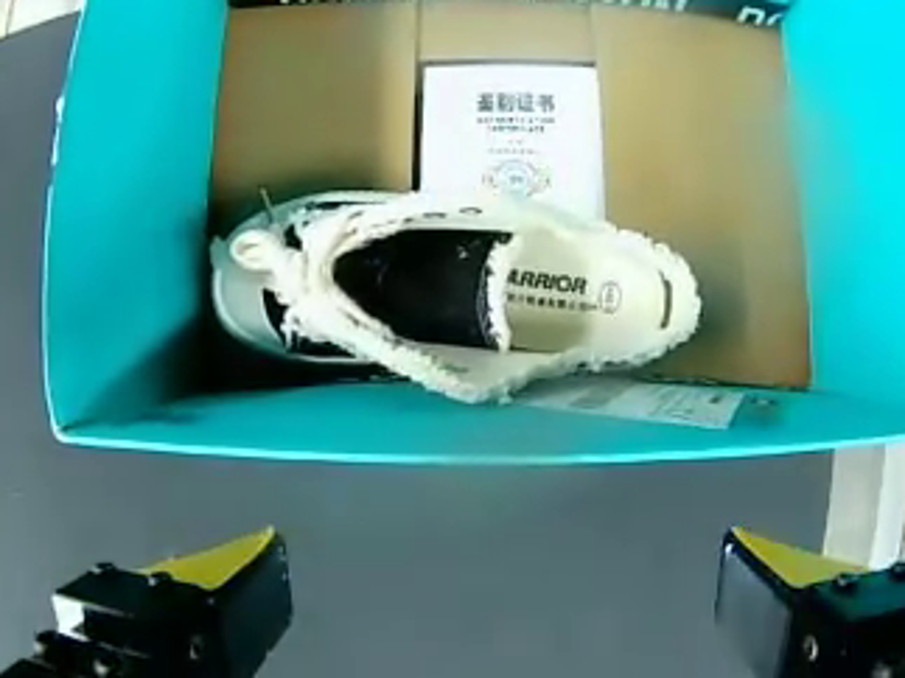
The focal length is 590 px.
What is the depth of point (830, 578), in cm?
8.2
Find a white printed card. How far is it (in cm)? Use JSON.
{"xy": [511, 135], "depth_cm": 34.7}
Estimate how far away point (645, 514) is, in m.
0.352
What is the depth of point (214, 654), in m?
0.075
